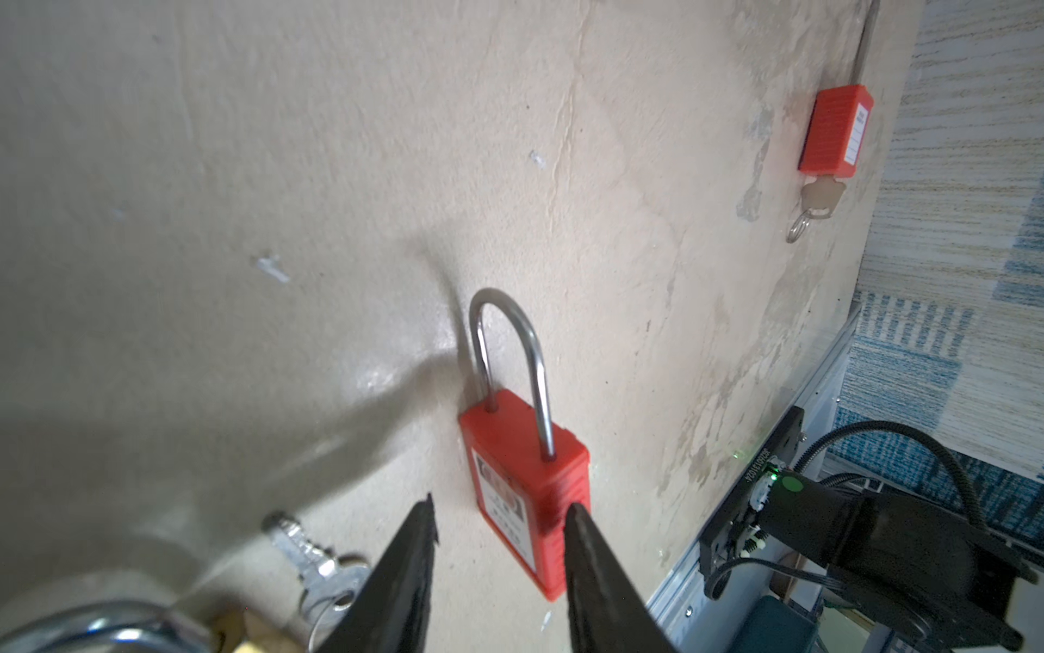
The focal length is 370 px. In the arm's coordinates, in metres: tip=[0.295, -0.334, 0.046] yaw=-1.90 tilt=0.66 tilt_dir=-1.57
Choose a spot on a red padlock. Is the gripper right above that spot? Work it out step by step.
Red padlock: at (527, 459)
Where the gripper would land: (439, 460)
Gap right in the image ≈ 0.012 m
Gap up in the image ≈ 0.012 m
Image right, in the arm's axes = (cos(yaw), sin(yaw)) = (cos(-1.90), sin(-1.90)) = (-0.323, -0.946)
Image up, in the arm's axes = (-sin(yaw), cos(yaw)) = (0.946, -0.323)
Move = gap right * image right + gap up * image up = 0.012 * (-0.323, -0.946) + 0.012 * (0.946, -0.323) = (0.007, -0.015) m
Target = tip + move = (0.295, -0.334) + (0.007, -0.015) = (0.302, -0.349) m
Distance to move = sqrt(0.007^2 + (-0.015)^2) = 0.017 m
Lined up (within 0.02 m)? 0.017 < 0.02, so yes
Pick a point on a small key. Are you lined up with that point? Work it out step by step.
Small key: at (331, 579)
Where the gripper would land: (439, 460)
Gap right in the image ≈ -0.035 m
Gap up in the image ≈ -0.022 m
Image right, in the arm's axes = (cos(yaw), sin(yaw)) = (cos(-1.90), sin(-1.90)) = (-0.323, -0.946)
Image up, in the arm's axes = (-sin(yaw), cos(yaw)) = (0.946, -0.323)
Move = gap right * image right + gap up * image up = -0.035 * (-0.323, -0.946) + (-0.022) * (0.946, -0.323) = (-0.010, 0.040) m
Target = tip + move = (0.295, -0.334) + (-0.010, 0.040) = (0.285, -0.294) m
Distance to move = sqrt((-0.010)^2 + 0.040^2) = 0.041 m
Lined up (within 0.02 m)? 0.041 >= 0.02, so no
